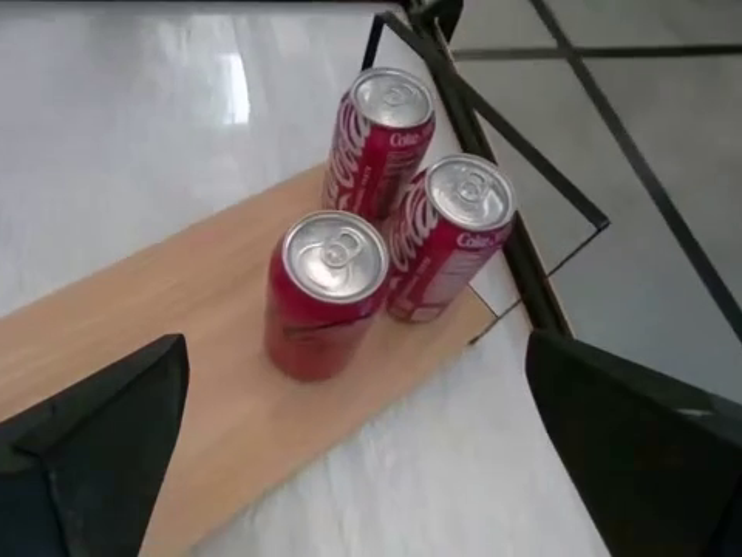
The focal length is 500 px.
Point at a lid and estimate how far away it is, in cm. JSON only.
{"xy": [334, 252], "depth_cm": 25.6}
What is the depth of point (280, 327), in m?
0.28
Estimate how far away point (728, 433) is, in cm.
6.5
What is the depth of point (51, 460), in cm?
5.8
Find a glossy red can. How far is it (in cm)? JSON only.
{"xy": [447, 229], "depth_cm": 28.0}
